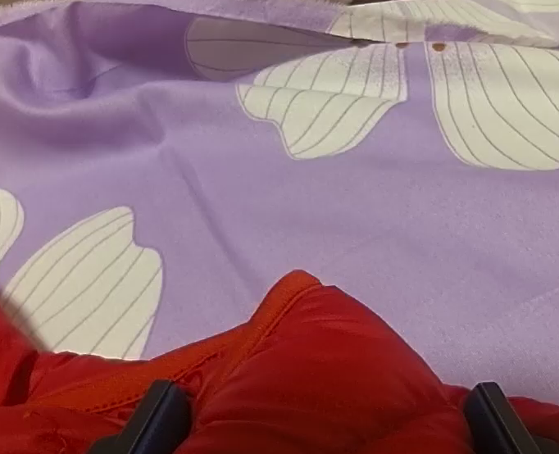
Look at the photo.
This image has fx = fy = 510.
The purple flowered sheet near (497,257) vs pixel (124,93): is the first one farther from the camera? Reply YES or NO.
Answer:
NO.
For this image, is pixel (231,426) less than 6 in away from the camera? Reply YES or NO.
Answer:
YES.
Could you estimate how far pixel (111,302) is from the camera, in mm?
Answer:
Approx. 162 mm.
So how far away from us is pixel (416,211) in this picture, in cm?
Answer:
Approx. 16.0 cm.
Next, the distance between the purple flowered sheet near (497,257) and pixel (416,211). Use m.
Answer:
Approx. 0.032 m.
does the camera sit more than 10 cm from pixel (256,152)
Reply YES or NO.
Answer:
YES.
